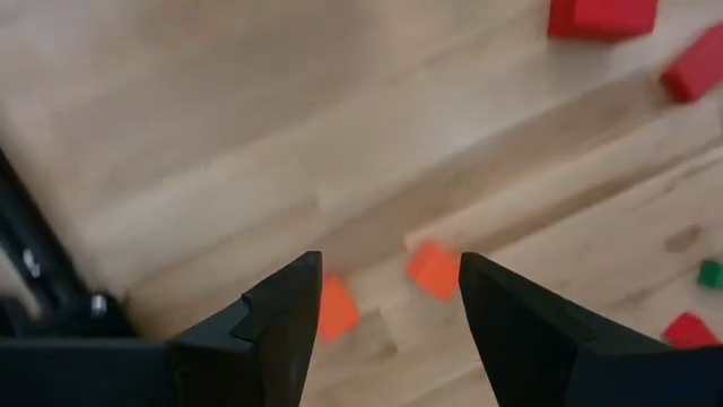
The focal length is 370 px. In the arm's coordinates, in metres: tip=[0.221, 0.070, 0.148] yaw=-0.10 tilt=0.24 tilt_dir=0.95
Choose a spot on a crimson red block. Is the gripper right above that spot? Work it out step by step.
Crimson red block: pixel (601, 20)
Where the gripper would land: (351, 203)
Offset right in the image ≈ 0.167 m
Offset up in the image ≈ 0.123 m
Image right, in the arm's axes = (cos(yaw), sin(yaw)) = (cos(-0.10), sin(-0.10)) = (0.995, -0.100)
Image up, in the arm's axes = (-sin(yaw), cos(yaw)) = (0.100, 0.995)
Move = offset right × image right + offset up × image up = 0.167 × (0.995, -0.100) + 0.123 × (0.100, 0.995) = (0.178, 0.106) m
Goal = tip + move = (0.221, 0.070) + (0.178, 0.106) = (0.399, 0.176) m
Distance to move = √(0.178² + 0.106²) = 0.207 m
Lined up (within 0.02 m)? 0.207 ≥ 0.02, so no
